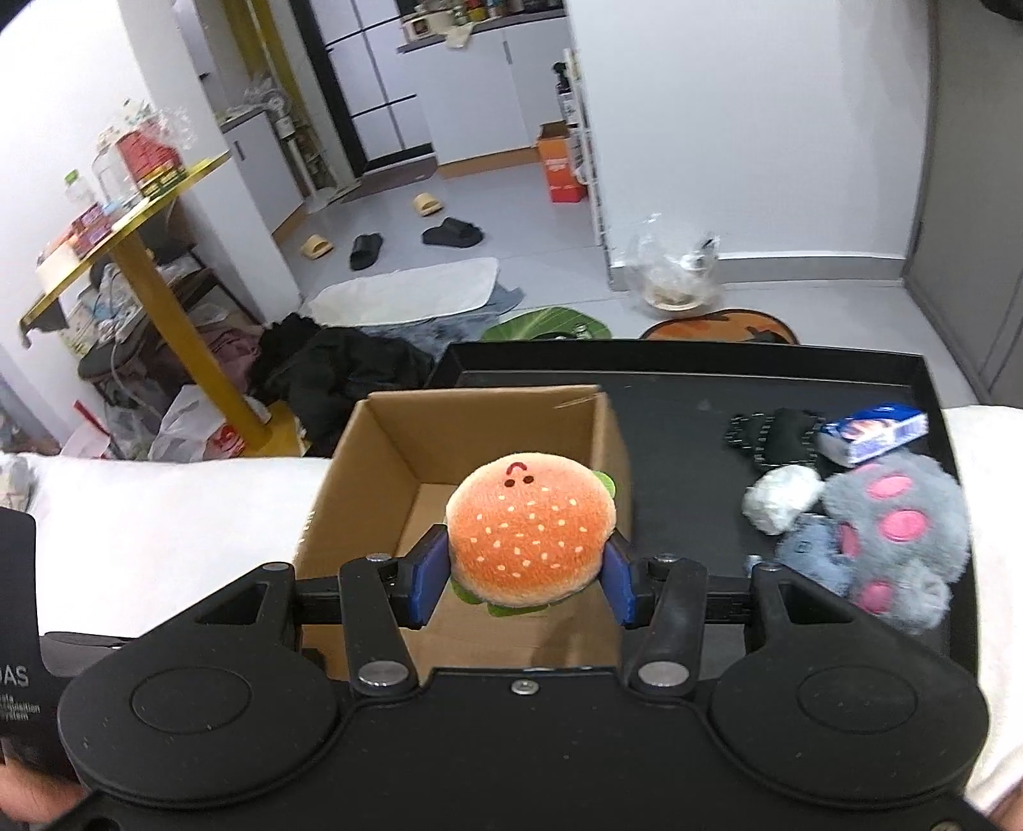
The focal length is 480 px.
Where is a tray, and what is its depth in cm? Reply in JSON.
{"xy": [690, 409], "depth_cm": 34.3}
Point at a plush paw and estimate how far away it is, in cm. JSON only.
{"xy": [895, 537], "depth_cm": 19.1}
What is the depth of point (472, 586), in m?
0.121
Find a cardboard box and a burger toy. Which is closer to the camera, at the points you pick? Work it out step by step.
Cardboard box: pixel (383, 460), depth ≈ 28.8 cm
Burger toy: pixel (531, 534), depth ≈ 11.9 cm
Compare the depths: 11.9 < 28.8
Closer to the camera: burger toy
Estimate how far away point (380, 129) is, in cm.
233.8
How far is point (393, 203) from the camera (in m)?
2.052
